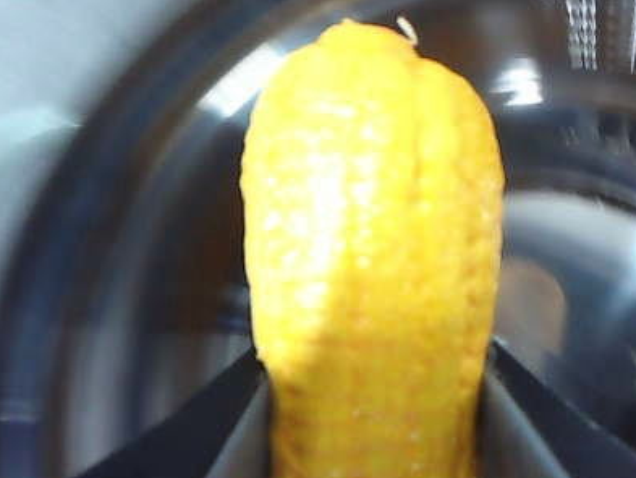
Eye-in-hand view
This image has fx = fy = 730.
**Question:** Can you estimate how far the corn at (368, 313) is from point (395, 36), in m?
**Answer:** 0.045 m

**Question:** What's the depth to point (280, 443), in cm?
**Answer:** 11.3 cm

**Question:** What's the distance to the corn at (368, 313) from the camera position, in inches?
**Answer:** 4.0 in

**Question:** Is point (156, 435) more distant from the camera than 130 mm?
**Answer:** nope

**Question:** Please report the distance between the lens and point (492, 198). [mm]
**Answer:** 111 mm

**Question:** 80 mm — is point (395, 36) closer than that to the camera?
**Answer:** nope

